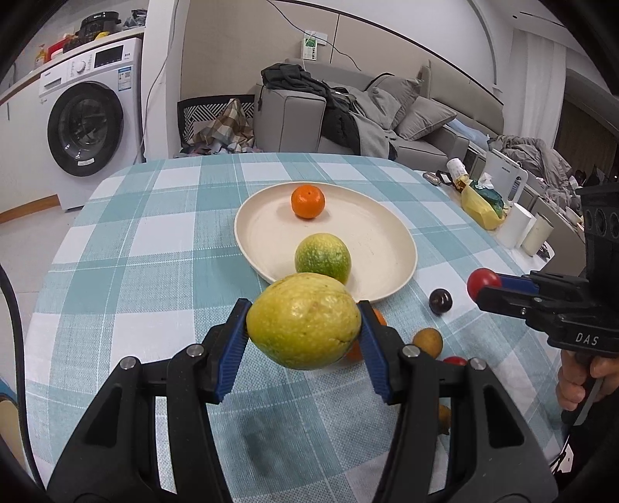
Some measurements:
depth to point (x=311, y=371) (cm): 15
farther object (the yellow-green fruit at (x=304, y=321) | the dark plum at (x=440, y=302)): dark plum
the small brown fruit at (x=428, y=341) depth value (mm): 158
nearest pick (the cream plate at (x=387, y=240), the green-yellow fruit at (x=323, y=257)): green-yellow fruit
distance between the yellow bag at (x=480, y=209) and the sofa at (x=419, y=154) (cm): 80
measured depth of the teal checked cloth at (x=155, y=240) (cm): 23
